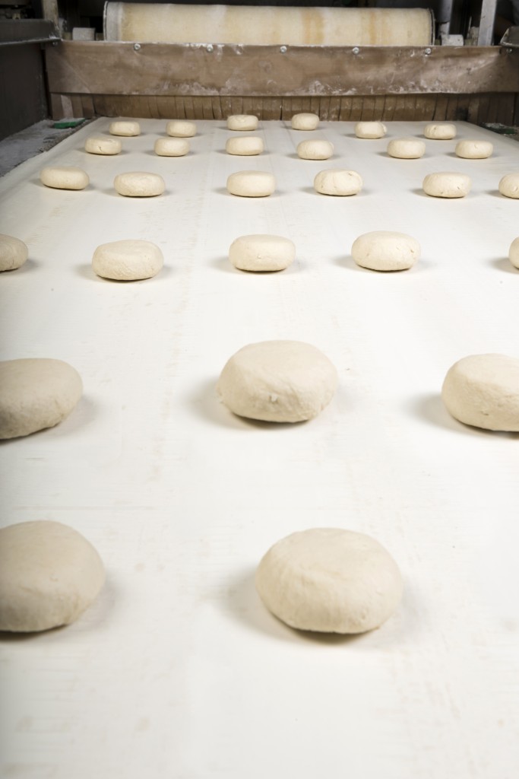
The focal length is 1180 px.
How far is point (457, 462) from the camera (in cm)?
111.5
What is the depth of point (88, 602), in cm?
89.9
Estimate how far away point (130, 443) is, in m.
1.129
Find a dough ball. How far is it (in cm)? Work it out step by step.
Location: (329, 580)
Edges: (256, 574), (400, 588)
Size in pixels = √((400 − 256)² + (588 − 574)²) = 145 px
Real size ≈ 11.0 cm
Distance = focal length × real size / size in pixels = 1180 × 11.0 / 145 = 89.5 cm
